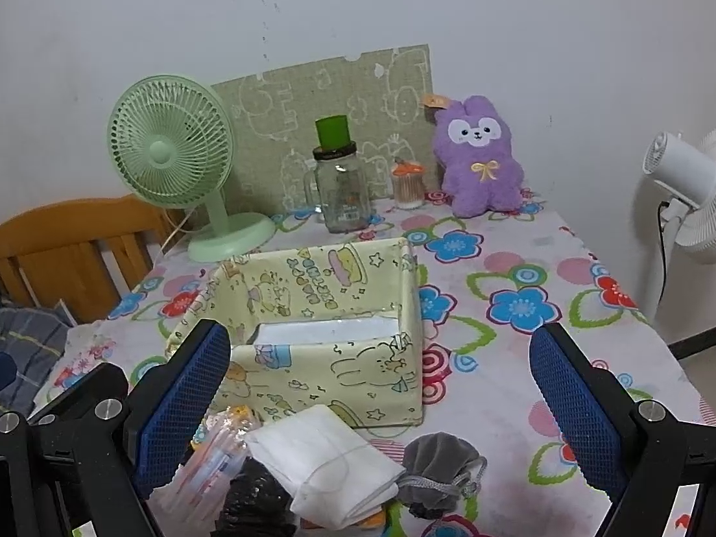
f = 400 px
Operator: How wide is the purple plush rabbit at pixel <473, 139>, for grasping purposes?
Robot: Around 12 centimeters across.
